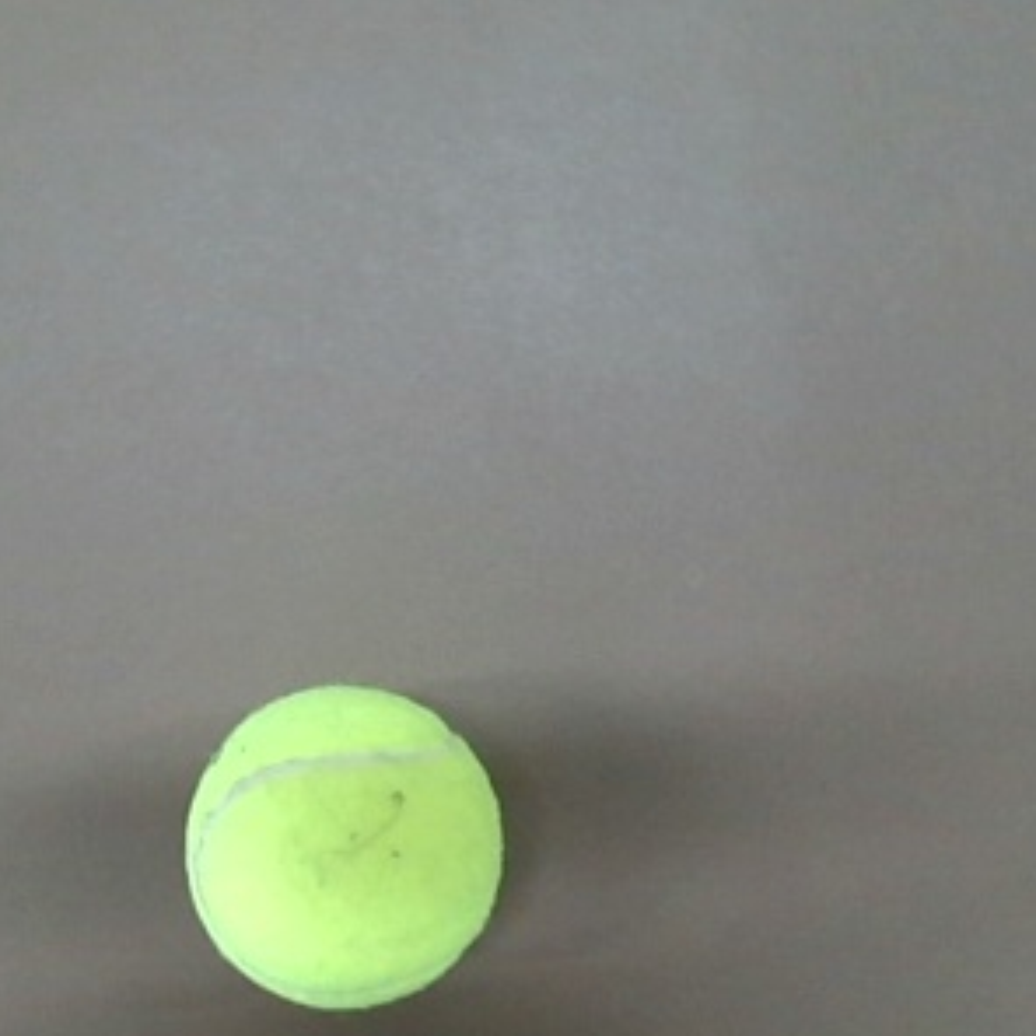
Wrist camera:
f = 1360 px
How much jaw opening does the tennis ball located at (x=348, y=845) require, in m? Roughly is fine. It measures about 0.06m.
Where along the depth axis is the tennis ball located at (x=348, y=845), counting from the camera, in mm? Roughly 251mm.
